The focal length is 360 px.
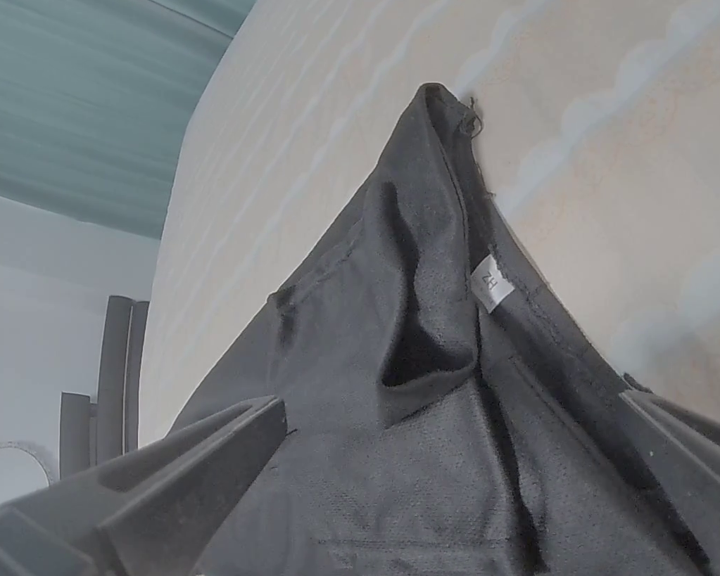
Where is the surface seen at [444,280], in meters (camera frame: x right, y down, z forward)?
(0.032, -0.002, 0.136)

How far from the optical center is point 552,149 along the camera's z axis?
12.1cm

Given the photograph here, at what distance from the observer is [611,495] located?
8.1cm

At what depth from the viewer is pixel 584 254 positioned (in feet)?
0.355

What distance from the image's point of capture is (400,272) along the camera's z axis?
15.0cm

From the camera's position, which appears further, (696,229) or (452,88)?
(452,88)

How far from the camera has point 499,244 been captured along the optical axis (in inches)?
5.32

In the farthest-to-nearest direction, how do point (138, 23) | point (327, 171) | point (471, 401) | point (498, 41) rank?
1. point (138, 23)
2. point (327, 171)
3. point (498, 41)
4. point (471, 401)

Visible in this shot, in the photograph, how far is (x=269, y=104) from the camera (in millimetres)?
441

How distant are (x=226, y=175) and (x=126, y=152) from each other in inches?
74.39

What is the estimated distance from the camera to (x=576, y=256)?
0.111 metres

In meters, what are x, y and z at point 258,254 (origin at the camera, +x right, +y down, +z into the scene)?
(-0.096, -0.030, 0.348)

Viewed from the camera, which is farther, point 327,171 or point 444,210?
point 327,171

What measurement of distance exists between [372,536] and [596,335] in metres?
0.128

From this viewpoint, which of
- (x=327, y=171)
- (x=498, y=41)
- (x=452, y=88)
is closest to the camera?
(x=498, y=41)

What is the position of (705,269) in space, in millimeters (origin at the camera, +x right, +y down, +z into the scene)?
(97, -1, 75)

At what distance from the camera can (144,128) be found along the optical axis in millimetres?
1789

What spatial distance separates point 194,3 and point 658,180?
1797 mm

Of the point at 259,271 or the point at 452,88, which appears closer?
the point at 452,88

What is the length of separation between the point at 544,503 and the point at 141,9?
193.9 centimetres

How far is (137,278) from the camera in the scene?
2.474 metres

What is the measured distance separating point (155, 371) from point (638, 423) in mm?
914

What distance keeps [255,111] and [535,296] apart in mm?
509
